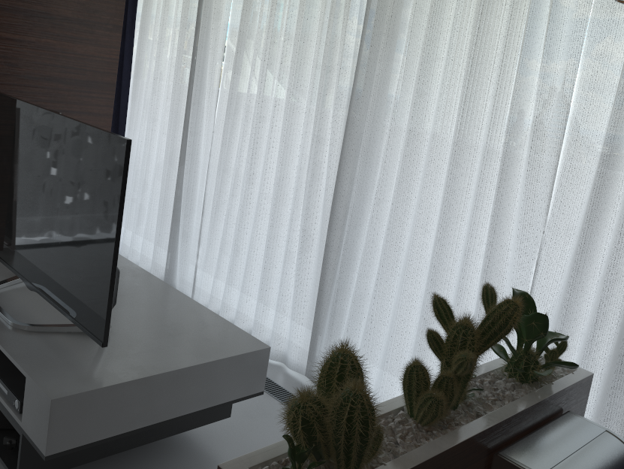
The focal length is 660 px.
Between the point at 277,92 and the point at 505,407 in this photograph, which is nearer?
the point at 505,407

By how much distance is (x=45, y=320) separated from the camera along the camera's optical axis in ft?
8.53

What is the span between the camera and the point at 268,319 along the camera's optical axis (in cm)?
377

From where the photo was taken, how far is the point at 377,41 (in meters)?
3.05

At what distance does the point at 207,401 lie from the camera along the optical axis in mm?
2526

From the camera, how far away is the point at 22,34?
303cm

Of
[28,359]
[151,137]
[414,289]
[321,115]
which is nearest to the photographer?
[28,359]

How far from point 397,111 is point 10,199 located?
1709 millimetres

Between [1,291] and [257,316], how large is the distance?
4.58ft

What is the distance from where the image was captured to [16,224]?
9.05ft

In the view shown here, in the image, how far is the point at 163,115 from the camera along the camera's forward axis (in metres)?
4.39

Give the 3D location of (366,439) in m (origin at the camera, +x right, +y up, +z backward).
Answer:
(0.09, -0.32, -1.09)

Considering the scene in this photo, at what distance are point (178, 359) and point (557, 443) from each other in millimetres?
1424

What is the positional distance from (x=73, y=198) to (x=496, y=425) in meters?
1.67

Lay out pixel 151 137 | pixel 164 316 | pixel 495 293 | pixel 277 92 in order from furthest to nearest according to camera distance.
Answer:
1. pixel 151 137
2. pixel 277 92
3. pixel 164 316
4. pixel 495 293

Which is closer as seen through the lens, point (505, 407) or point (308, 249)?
point (505, 407)

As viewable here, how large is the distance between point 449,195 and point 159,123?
7.96 feet

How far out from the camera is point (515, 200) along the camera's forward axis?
262 centimetres

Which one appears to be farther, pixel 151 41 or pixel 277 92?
pixel 151 41

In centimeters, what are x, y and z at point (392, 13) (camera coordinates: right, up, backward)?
(36, 99, -290)

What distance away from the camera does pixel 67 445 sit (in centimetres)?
216

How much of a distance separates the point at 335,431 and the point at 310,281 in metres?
2.45

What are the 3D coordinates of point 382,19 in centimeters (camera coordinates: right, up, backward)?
(33, 100, -302)
